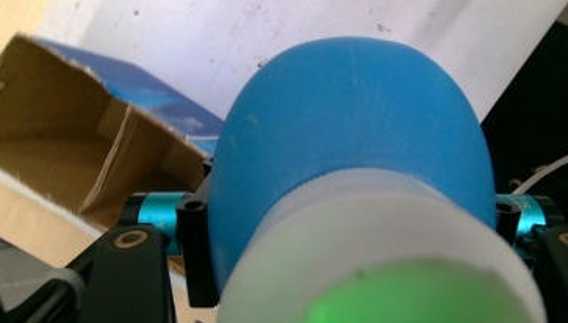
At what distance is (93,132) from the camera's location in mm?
432

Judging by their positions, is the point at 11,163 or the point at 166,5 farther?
the point at 166,5

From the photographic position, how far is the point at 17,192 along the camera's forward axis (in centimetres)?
46.4

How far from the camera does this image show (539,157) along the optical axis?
466 millimetres

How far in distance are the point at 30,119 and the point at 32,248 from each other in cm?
23.8

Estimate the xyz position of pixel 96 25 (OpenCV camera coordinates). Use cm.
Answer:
(-21.5, -15.6, 40.4)

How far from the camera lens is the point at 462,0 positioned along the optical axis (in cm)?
37.1

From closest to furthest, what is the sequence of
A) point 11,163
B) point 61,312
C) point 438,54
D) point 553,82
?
point 61,312
point 11,163
point 438,54
point 553,82

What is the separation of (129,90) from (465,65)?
1.158 feet

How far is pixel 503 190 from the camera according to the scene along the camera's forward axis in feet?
1.584

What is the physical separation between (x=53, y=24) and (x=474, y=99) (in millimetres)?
497

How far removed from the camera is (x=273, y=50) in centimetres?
39.4

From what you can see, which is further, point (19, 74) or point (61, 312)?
point (19, 74)

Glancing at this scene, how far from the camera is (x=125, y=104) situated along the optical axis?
0.425 meters

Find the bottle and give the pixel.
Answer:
(352, 127)

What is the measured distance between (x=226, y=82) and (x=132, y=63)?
11.2 cm

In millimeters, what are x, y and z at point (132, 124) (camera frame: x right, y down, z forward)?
(-120, -29, 277)

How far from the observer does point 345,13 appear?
382 millimetres
